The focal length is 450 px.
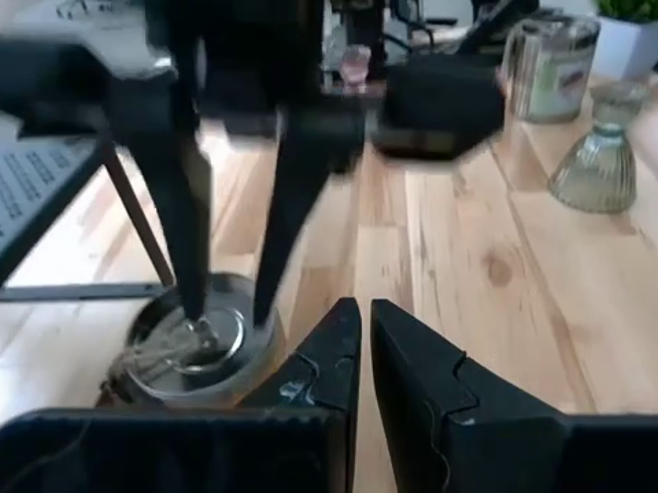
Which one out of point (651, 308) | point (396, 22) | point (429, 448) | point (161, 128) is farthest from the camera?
point (396, 22)

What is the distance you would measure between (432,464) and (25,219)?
0.230 m

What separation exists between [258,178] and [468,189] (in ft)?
0.711

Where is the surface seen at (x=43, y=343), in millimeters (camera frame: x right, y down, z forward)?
(-222, 75, 338)

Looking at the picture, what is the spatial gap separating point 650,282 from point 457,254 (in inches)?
5.18

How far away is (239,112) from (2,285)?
0.437 feet

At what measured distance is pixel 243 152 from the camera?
53.1cm

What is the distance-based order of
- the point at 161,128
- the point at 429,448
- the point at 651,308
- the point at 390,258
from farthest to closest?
the point at 390,258, the point at 651,308, the point at 161,128, the point at 429,448

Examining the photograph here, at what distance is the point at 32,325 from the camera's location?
35.4cm

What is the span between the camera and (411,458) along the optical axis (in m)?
0.072

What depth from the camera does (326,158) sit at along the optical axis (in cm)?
15.4

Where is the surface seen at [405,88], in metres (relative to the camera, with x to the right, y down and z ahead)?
(0.025, -0.052, 0.146)

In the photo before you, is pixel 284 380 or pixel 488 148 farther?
pixel 488 148

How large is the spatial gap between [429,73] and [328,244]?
247mm

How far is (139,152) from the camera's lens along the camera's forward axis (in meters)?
0.154

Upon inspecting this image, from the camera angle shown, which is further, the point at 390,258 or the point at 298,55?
the point at 390,258

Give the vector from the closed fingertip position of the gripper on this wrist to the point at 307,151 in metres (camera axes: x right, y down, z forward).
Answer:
(-0.016, -0.053, 0.044)

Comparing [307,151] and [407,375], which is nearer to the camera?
[407,375]

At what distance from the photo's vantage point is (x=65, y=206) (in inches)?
9.38

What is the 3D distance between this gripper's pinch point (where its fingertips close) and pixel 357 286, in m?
0.232

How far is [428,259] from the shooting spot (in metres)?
0.354

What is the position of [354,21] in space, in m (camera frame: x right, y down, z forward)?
(0.034, -0.307, 0.606)

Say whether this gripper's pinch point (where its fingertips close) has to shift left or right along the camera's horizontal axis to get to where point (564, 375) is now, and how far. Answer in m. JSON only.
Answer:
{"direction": "right", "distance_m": 0.131}

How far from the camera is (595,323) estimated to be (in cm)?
28.8

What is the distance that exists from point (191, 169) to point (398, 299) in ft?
0.663

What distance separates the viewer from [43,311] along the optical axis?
365mm

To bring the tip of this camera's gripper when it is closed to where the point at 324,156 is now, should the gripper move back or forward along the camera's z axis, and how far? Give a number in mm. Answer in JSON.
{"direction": "forward", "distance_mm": 44}
